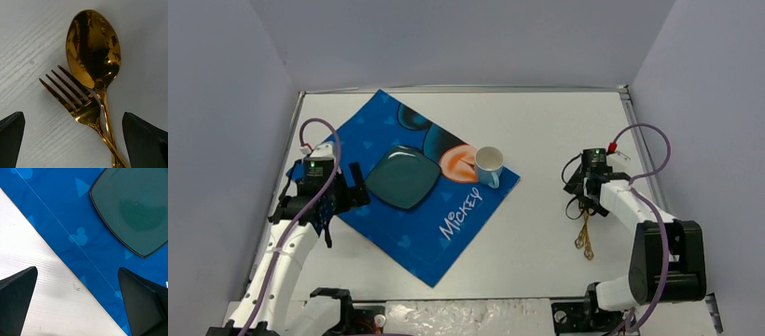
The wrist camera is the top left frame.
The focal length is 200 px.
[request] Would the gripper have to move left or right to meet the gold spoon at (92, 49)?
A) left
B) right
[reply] B) right
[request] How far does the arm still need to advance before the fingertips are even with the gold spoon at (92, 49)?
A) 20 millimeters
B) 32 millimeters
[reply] B) 32 millimeters
